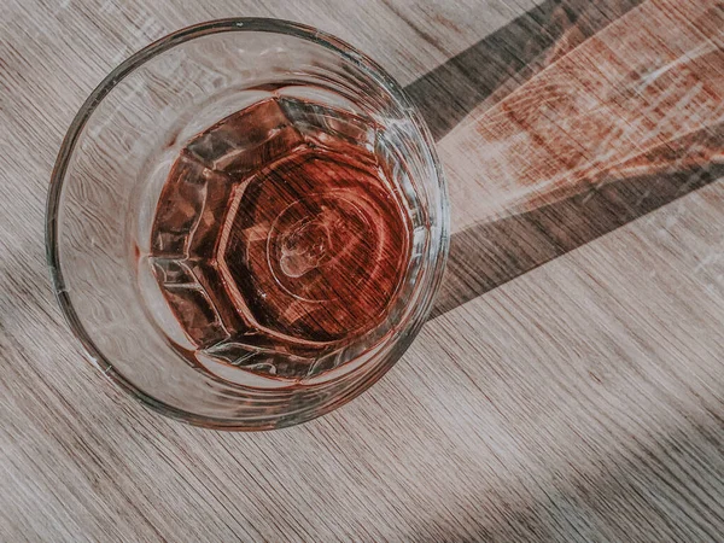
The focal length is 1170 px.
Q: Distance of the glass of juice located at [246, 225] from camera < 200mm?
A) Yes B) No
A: B) No
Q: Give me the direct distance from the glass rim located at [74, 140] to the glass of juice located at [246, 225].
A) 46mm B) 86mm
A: A) 46mm
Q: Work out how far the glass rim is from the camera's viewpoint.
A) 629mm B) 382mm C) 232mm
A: C) 232mm
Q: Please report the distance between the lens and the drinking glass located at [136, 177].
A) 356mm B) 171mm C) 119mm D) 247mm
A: D) 247mm
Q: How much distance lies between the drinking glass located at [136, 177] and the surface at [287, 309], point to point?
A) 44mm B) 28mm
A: A) 44mm
